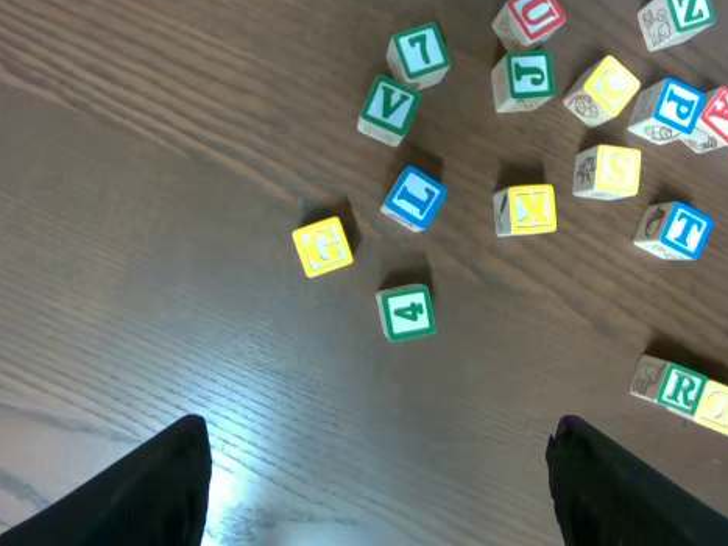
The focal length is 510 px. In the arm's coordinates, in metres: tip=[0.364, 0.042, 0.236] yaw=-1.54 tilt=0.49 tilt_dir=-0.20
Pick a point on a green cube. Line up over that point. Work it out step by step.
Green cube: pixel (406, 309)
Going straight down, the gripper lands at: (329, 322)
Offset right in the picture ≈ 0.045 m
Offset up in the picture ≈ 0.011 m
Picture right, in the arm's axes = (cos(yaw), sin(yaw)) = (cos(-1.54), sin(-1.54)) = (0.031, -1.000)
Picture up, in the arm's axes = (-sin(yaw), cos(yaw)) = (1.000, 0.031)
Move = offset right × picture right + offset up × picture up = 0.045 × (0.031, -1.000) + 0.011 × (1.000, 0.031) = (0.012, -0.045) m
Target = tip + move = (0.364, 0.042) + (0.012, -0.045) = (0.376, -0.003) m
Distance to move = √(0.012² + (-0.045)²) = 0.047 m
Lined up to begin with (within 0.02 m)? 0.047 ≥ 0.02, so no
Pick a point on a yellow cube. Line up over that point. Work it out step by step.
Yellow cube: pixel (720, 406)
Going straight down, the gripper lands at: (329, 322)
Offset right in the picture ≈ 0.260 m
Offset up in the picture ≈ -0.053 m
Picture right, in the arm's axes = (cos(yaw), sin(yaw)) = (cos(-1.54), sin(-1.54)) = (0.031, -1.000)
Picture up, in the arm's axes = (-sin(yaw), cos(yaw)) = (1.000, 0.031)
Move = offset right × picture right + offset up × picture up = 0.260 × (0.031, -1.000) + (-0.053) × (1.000, 0.031) = (-0.045, -0.262) m
Target = tip + move = (0.364, 0.042) + (-0.045, -0.262) = (0.319, -0.220) m
Distance to move = √((-0.045)² + (-0.262)²) = 0.266 m
Lined up to begin with (within 0.02 m)? 0.266 ≥ 0.02, so no
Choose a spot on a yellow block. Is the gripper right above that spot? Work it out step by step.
Yellow block: pixel (321, 248)
Going straight down, the gripper lands at: (329, 322)
Offset right in the picture ≈ -0.007 m
Offset up in the picture ≈ 0.047 m
Picture right, in the arm's axes = (cos(yaw), sin(yaw)) = (cos(-1.54), sin(-1.54)) = (0.031, -1.000)
Picture up, in the arm's axes = (-sin(yaw), cos(yaw)) = (1.000, 0.031)
Move = offset right × picture right + offset up × picture up = -0.007 × (0.031, -1.000) + 0.047 × (1.000, 0.031) = (0.047, 0.008) m
Target = tip + move = (0.364, 0.042) + (0.047, 0.008) = (0.411, 0.050) m
Distance to move = √(0.047² + 0.008²) = 0.048 m
Lined up (within 0.02 m)? 0.048 ≥ 0.02, so no
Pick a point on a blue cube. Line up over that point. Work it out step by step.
Blue cube: pixel (415, 197)
Going straight down, the gripper lands at: (329, 322)
Offset right in the picture ≈ 0.051 m
Offset up in the picture ≈ 0.080 m
Picture right, in the arm's axes = (cos(yaw), sin(yaw)) = (cos(-1.54), sin(-1.54)) = (0.031, -1.000)
Picture up, in the arm's axes = (-sin(yaw), cos(yaw)) = (1.000, 0.031)
Move = offset right × picture right + offset up × picture up = 0.051 × (0.031, -1.000) + 0.080 × (1.000, 0.031) = (0.082, -0.049) m
Target = tip + move = (0.364, 0.042) + (0.082, -0.049) = (0.446, -0.007) m
Distance to move = √(0.082² + (-0.049)²) = 0.096 m
Lined up to begin with (within 0.02 m)? 0.096 ≥ 0.02, so no
